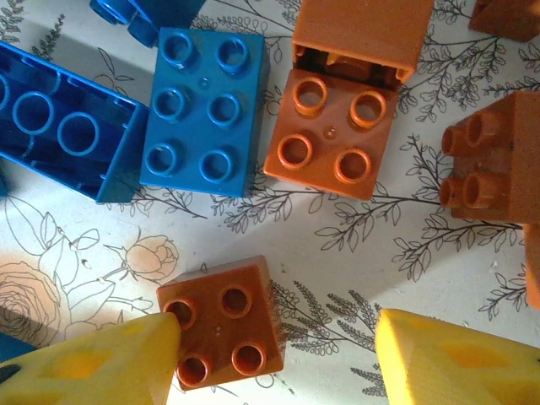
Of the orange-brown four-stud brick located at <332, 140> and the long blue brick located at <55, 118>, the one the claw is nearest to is the orange-brown four-stud brick.
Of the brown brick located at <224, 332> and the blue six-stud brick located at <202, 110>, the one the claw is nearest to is the brown brick.
